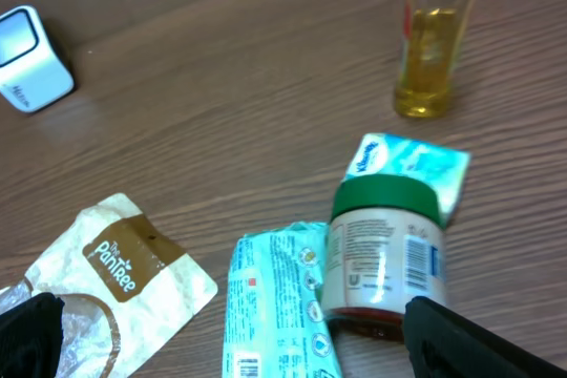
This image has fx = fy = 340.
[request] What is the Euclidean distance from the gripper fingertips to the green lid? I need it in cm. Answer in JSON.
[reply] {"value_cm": 13}
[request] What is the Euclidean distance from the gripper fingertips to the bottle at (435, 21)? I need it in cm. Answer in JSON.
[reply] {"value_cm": 24}
